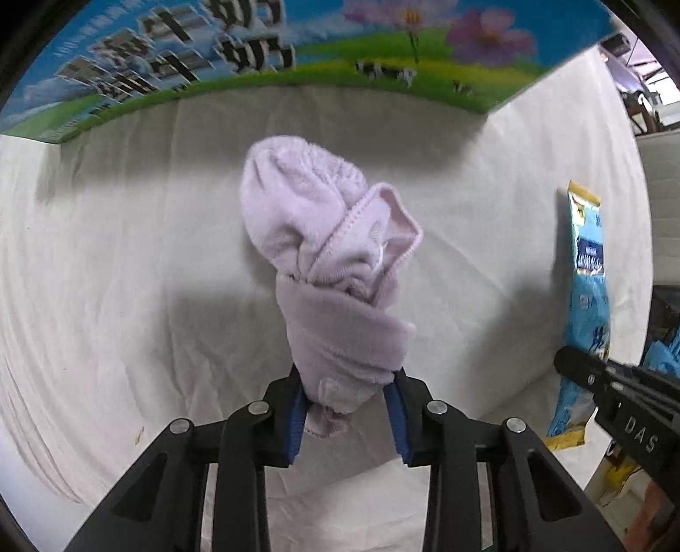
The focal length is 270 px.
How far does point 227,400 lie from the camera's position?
14.9 cm

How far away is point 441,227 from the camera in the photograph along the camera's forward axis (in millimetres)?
146

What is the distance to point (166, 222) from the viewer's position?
0.462 feet

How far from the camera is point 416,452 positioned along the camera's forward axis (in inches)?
2.42

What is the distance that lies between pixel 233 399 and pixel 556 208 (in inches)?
10.42

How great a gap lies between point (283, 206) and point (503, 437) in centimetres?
10.7

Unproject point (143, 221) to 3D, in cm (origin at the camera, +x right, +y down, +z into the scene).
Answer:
(-13.0, -3.7, 13.9)

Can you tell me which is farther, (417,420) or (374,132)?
(374,132)

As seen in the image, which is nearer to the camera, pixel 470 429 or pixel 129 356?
pixel 470 429

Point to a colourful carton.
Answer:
(299, 48)

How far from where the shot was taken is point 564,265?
0.150m

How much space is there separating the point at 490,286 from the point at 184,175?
20.3cm

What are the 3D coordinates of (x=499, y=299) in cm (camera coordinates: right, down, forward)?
(10.3, 1.4, 15.2)

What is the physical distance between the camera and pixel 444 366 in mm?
150

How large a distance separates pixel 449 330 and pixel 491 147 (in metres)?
0.124

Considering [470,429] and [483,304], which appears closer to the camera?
[470,429]

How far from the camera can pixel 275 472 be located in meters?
0.149

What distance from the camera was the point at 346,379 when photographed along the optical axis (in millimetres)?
91

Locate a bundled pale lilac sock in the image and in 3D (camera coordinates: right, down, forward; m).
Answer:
(330, 269), at (-0.003, -0.002, 0.090)
